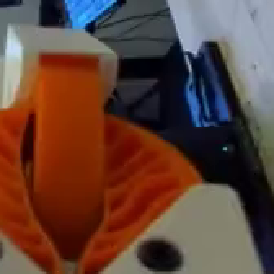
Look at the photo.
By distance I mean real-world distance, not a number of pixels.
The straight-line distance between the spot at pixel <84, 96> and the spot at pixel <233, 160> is twenty-seven centimetres.
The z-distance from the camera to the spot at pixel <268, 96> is thirty-nine centimetres.
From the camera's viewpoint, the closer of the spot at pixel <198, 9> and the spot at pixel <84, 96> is the spot at pixel <84, 96>.
